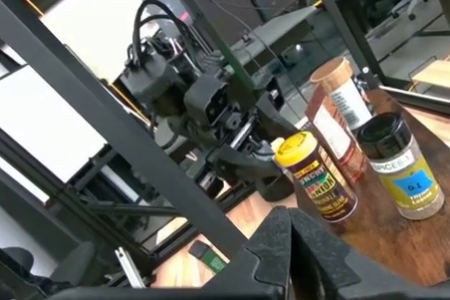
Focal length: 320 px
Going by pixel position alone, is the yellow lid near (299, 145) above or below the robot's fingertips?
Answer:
Above
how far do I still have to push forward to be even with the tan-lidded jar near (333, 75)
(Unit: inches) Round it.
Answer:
About 15 inches
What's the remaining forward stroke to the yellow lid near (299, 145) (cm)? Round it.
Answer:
About 24 centimeters
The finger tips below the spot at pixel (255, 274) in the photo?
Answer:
No
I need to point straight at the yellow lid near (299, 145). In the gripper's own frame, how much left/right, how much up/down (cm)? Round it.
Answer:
Right by 3 centimeters; down by 5 centimeters
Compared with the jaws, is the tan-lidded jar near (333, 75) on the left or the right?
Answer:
Right
